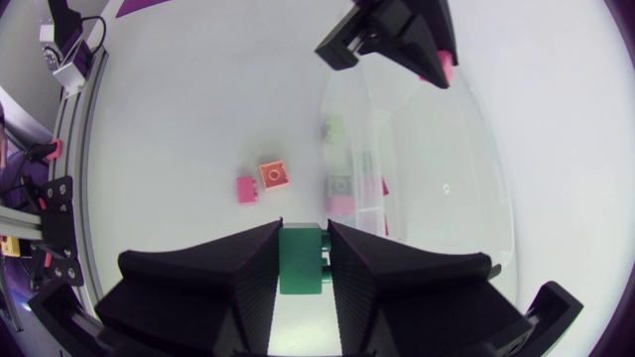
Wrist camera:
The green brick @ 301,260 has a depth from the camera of 3.7 inches.
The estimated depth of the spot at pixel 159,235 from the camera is 9.6 inches.
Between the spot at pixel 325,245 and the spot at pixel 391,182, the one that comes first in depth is the spot at pixel 325,245.
